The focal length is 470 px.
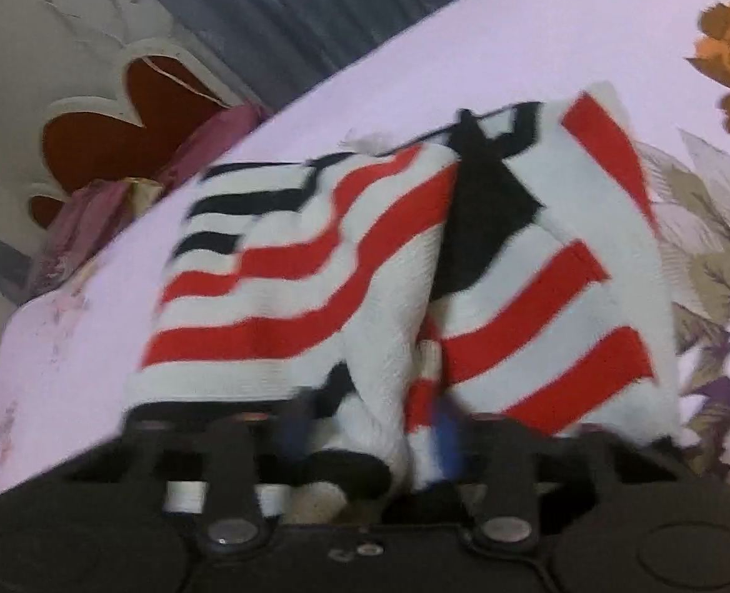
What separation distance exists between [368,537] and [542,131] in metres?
0.19

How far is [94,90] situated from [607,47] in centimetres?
186.6

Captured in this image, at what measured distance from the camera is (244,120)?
1477 mm

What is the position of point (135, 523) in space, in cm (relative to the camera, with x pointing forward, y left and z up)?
(5.5, 3.3, -3.2)

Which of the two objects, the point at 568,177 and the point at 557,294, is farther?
the point at 568,177

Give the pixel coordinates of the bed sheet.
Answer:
[570,20]

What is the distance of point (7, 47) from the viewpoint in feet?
4.16

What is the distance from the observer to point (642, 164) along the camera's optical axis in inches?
6.48

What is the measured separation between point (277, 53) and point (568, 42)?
1334 mm

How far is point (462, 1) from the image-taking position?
0.33 meters

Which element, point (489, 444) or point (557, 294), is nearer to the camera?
point (489, 444)

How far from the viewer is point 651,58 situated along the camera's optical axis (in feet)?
0.60

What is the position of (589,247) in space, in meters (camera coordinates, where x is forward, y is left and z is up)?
(0.147, -0.077, 0.017)

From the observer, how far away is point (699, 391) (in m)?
0.12

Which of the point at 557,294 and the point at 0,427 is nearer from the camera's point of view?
the point at 557,294

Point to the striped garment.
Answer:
[320, 276]

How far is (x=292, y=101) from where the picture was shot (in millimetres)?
1477

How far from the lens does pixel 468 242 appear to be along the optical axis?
174mm

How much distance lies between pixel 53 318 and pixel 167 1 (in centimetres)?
111.2
